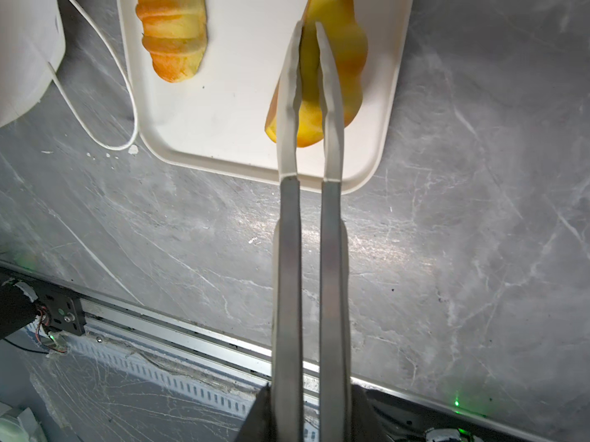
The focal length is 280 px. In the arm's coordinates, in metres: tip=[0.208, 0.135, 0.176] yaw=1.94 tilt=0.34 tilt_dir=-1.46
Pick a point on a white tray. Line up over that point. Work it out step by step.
White tray: at (203, 116)
Where the gripper would land: (368, 230)
Error right in the picture ≈ -0.148 m
Error up in the picture ≈ 0.085 m
Picture right, in the arm's axes = (cos(yaw), sin(yaw)) = (cos(1.94), sin(1.94)) = (-0.361, 0.933)
Picture up, in the arm's axes = (-sin(yaw), cos(yaw)) = (-0.933, -0.361)
Move = error right · picture right + error up · picture up = -0.148 · (-0.361, 0.933) + 0.085 · (-0.933, -0.361) = (-0.026, -0.169) m
Target = tip + move = (0.208, 0.135) + (-0.026, -0.169) = (0.182, -0.034) m
Length of the move = √((-0.026)² + (-0.169)²) = 0.171 m
Lined up before the move (within 0.02 m)? 0.171 ≥ 0.02, so no
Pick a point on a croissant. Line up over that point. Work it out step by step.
Croissant: at (175, 19)
Where the gripper would land: (368, 230)
Error right in the picture ≈ -0.143 m
Error up in the picture ≈ 0.144 m
Picture right, in the arm's axes = (cos(yaw), sin(yaw)) = (cos(1.94), sin(1.94)) = (-0.361, 0.933)
Picture up, in the arm's axes = (-sin(yaw), cos(yaw)) = (-0.933, -0.361)
Move = error right · picture right + error up · picture up = -0.143 · (-0.361, 0.933) + 0.144 · (-0.933, -0.361) = (-0.083, -0.185) m
Target = tip + move = (0.208, 0.135) + (-0.083, -0.185) = (0.125, -0.050) m
Length of the move = √((-0.083)² + (-0.185)²) = 0.203 m
Lined up before the move (within 0.02 m)? 0.203 ≥ 0.02, so no
